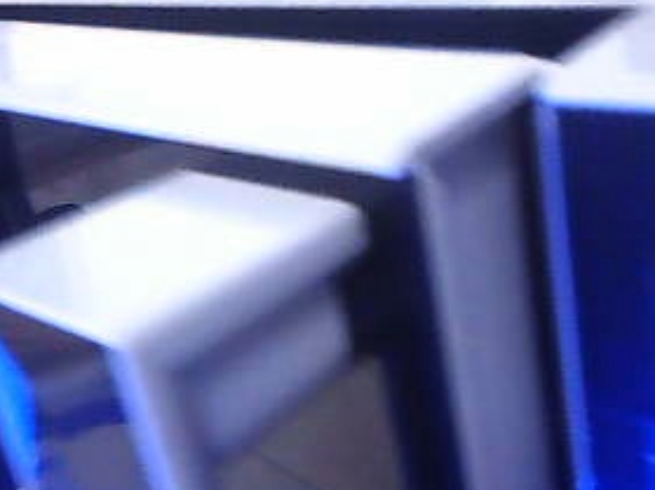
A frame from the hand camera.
1. What's the camera's distance to the spot at (127, 352) (cm)? Round it.
11
2. How far does the camera sit from the spot at (592, 193) (cm)? Round it.
12
3. What's the depth to the spot at (137, 390) (cm)? Round it.
11
4. Please identify which of the spot at (228, 371) and the spot at (226, 97) is nearest the camera.
spot at (228, 371)
5. What's the depth of the spot at (158, 317) in this frame (cm)? Round it.
11
6. The spot at (271, 345) — depth (cm)? Round it.
12
7. How far is the spot at (271, 345) to the spot at (127, 352) (cm)? Round it.
2
